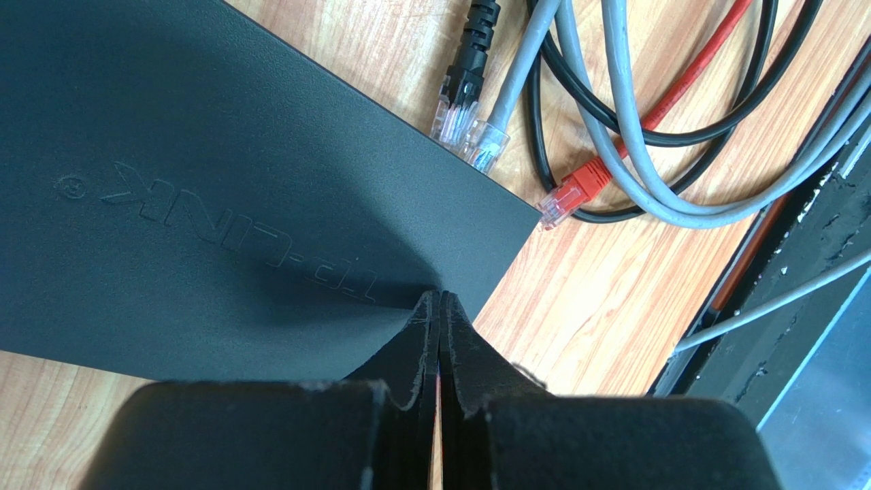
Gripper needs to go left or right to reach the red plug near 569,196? Right.
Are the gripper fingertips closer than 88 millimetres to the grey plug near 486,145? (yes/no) Yes.
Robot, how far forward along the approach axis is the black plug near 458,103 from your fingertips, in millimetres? Looks like 45 millimetres.
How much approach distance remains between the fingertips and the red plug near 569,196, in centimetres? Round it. About 5 centimetres.
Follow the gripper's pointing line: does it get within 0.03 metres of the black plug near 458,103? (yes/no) No.
